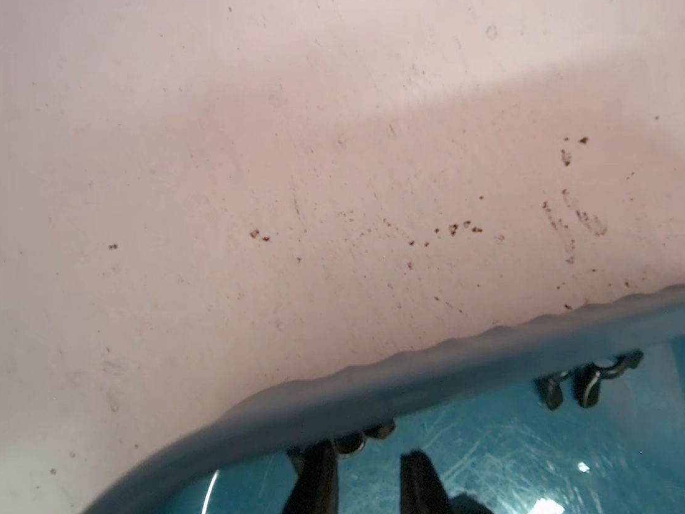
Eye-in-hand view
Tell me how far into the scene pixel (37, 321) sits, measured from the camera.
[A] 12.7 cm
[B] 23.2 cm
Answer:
A
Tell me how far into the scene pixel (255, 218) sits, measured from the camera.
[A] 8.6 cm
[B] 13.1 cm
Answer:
B
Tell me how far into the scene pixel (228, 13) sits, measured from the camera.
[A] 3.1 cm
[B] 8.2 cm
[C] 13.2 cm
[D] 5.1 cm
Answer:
C
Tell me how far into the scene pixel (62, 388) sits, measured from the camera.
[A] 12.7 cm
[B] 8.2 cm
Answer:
A
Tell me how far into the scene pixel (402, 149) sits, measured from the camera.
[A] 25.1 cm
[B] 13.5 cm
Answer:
B
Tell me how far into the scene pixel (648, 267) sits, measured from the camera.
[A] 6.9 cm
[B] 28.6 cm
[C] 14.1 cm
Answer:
C
